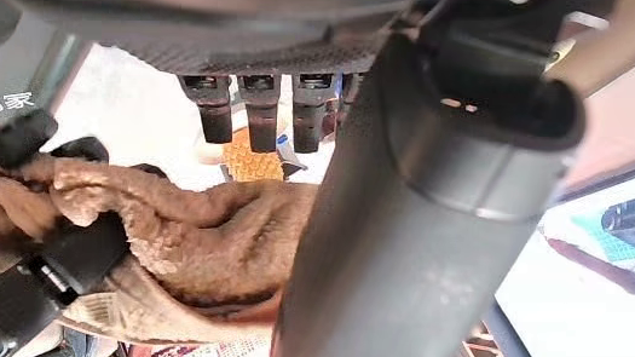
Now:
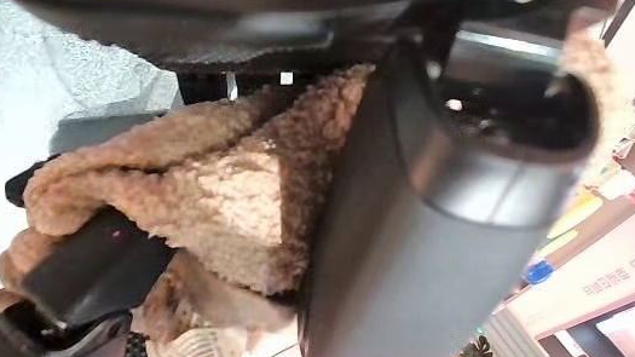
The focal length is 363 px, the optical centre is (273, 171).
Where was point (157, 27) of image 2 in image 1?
on the gripper
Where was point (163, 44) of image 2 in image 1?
on the gripper
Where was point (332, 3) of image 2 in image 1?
on the gripper
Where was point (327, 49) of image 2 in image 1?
on the gripper
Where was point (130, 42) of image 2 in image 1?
on the gripper
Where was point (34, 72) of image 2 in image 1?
out of view
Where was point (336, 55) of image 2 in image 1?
on the gripper
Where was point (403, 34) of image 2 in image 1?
on the gripper
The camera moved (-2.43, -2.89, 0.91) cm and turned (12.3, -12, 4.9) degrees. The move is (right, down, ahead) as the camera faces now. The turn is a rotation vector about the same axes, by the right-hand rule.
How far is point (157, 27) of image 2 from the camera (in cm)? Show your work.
In image 1: it moves with the camera, so can't triangulate
Depth ~ 6.3 cm
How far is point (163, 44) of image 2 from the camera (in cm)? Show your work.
In image 1: it moves with the camera, so can't triangulate
Depth ~ 6.7 cm
